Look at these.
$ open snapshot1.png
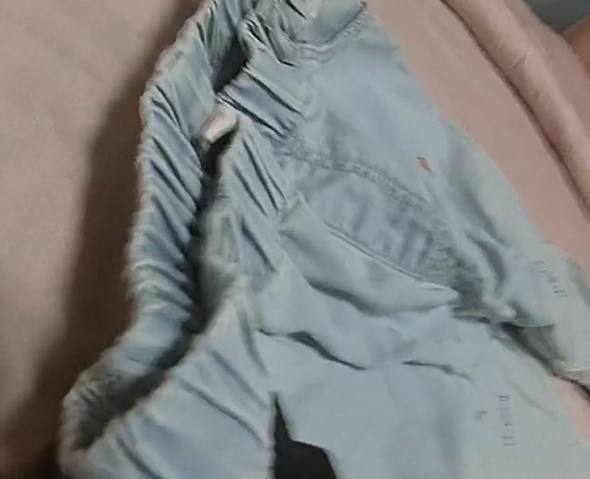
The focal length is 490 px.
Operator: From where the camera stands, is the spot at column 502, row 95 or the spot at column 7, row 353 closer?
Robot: spot at column 7, row 353
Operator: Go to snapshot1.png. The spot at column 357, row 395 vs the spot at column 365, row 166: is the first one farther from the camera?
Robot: No
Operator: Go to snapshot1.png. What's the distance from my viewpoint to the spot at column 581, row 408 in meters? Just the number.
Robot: 0.385
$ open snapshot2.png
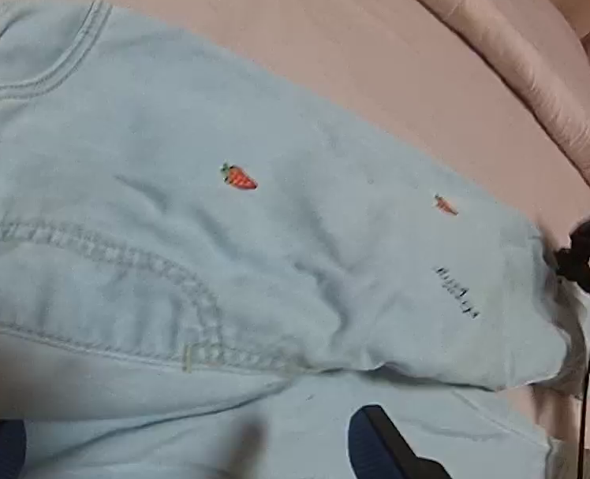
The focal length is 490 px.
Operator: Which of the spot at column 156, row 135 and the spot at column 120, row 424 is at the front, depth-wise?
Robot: spot at column 120, row 424
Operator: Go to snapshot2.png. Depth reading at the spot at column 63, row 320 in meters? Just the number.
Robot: 0.110
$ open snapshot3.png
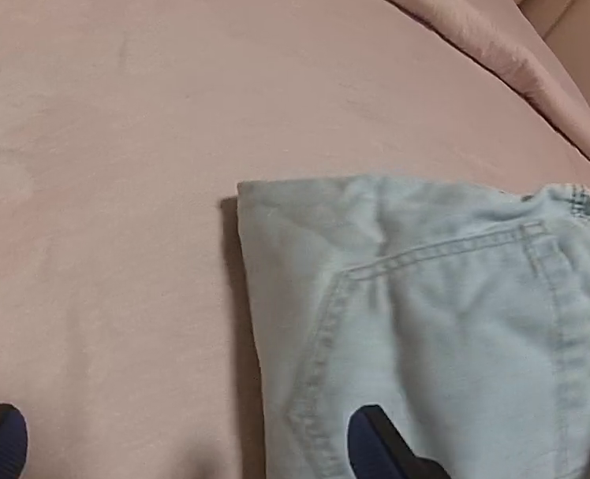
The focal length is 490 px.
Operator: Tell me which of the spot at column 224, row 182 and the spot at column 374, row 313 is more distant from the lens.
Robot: spot at column 224, row 182
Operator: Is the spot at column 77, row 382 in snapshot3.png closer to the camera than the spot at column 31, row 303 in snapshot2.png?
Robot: No
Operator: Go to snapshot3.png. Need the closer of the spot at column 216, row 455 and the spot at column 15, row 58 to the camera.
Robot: spot at column 216, row 455
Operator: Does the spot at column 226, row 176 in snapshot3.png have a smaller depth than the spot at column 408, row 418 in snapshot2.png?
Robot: No
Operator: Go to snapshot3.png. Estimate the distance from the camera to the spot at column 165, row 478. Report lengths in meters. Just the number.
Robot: 0.153
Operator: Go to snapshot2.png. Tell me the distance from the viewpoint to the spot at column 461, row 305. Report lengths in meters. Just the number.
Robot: 0.226
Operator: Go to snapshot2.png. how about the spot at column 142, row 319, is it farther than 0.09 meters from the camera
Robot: Yes
